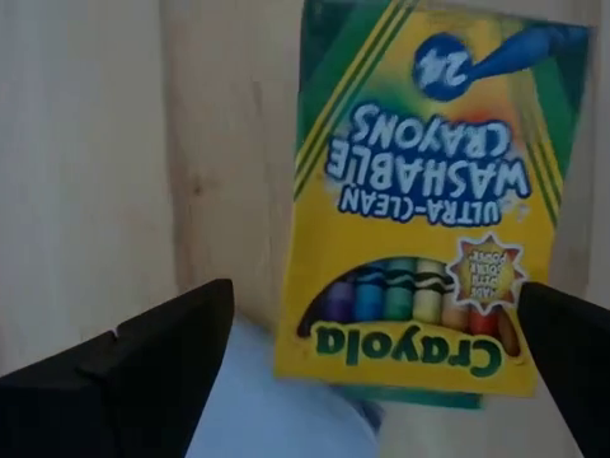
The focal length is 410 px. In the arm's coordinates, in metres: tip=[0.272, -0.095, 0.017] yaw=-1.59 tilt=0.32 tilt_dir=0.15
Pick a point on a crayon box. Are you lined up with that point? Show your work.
Crayon box: pixel (441, 88)
Spot straight below the gripper: (385, 303)
Gap right in the picture: about 0.014 m
Gap up in the picture: about 0.057 m
Picture right, in the arm's axes = (cos(yaw), sin(yaw)) = (cos(-1.59), sin(-1.59)) = (-0.019, -1.000)
Picture up, in the arm's axes = (-sin(yaw), cos(yaw)) = (1.000, -0.019)
Move = gap right * picture right + gap up * picture up = 0.014 * (-0.019, -1.000) + 0.057 * (1.000, -0.019) = (0.057, -0.015) m
New position = tip + move = (0.272, -0.095) + (0.057, -0.015) = (0.329, -0.110) m
Length of the move = sqrt(0.057^2 + (-0.015)^2) = 0.059 m
Lined up (within 0.02 m)? 0.059 >= 0.02, so no
